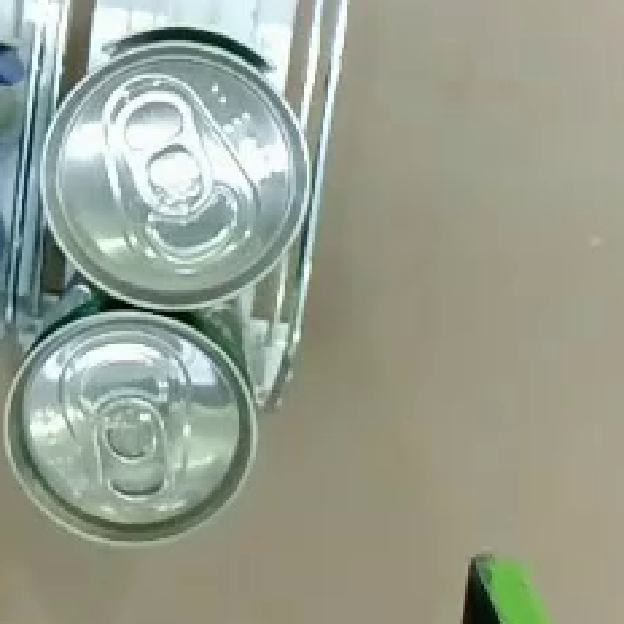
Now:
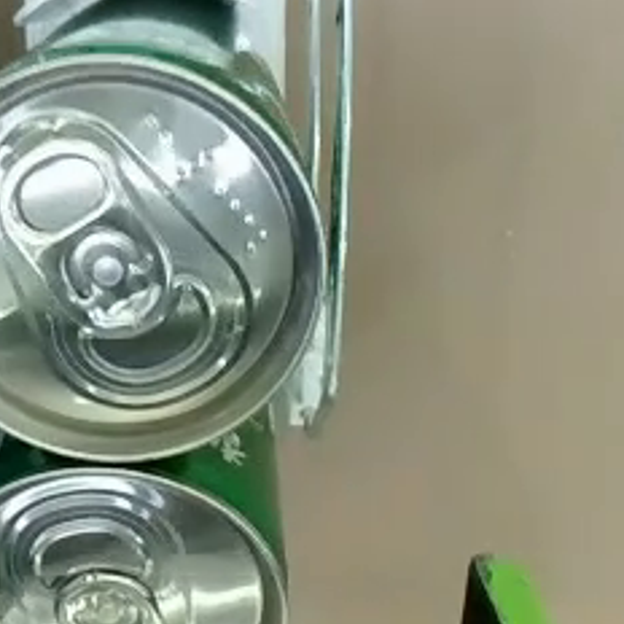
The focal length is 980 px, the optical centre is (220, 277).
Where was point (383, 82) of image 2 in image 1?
[353, 151]
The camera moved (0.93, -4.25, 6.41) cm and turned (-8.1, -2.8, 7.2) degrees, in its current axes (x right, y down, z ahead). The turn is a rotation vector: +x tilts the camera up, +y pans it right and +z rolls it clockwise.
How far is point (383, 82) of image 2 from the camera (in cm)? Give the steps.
In image 1: (353, 151)
Lens distortion: small
Corrected for the turn = (353, 151) rotated by (8.1, 2.8, -7.2) degrees = (380, -14)
Disparity in y = -14 - 82 = -96 px
Pixels from centre = -14 - 277 = -291 px
Depth = (focal length * move down - pixels from centre * move ahead) / disparity = (980 * (-4.25) - (-291) * 6.41) / (-96) = (-4165 - (-1865.31)) / (-96) = -2299.69 / (-96) = 24.0 cm
